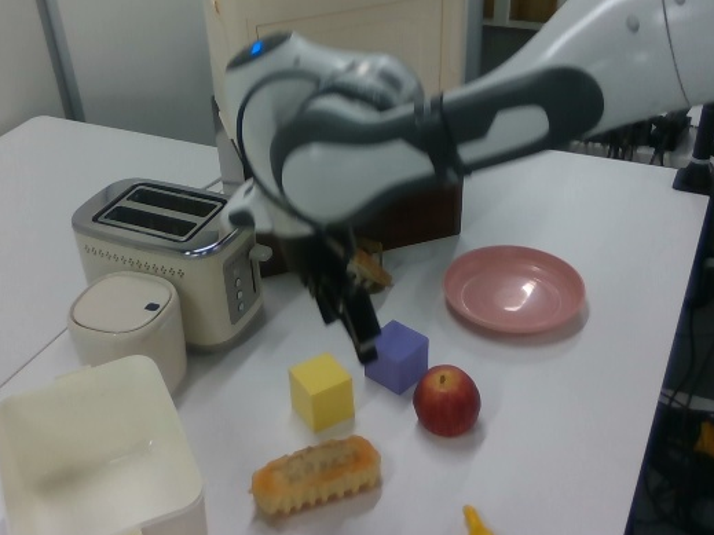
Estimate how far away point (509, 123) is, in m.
0.604
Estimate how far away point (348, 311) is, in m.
0.827
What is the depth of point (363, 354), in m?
0.871
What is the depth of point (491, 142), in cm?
61.5
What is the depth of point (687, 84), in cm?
58.2
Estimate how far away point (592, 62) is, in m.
0.586
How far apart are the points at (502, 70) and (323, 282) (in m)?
0.334
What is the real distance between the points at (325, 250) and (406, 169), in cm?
20.7
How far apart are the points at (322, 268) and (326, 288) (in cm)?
3.6
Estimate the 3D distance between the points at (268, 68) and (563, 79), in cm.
26.1
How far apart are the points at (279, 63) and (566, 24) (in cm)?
24.7
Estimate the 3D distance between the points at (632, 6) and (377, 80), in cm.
21.0
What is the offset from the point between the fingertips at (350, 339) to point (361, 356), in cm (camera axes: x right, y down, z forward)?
0.7, 1.2, -4.9
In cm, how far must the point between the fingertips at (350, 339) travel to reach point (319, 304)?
5.3
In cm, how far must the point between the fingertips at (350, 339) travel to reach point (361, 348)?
5.9
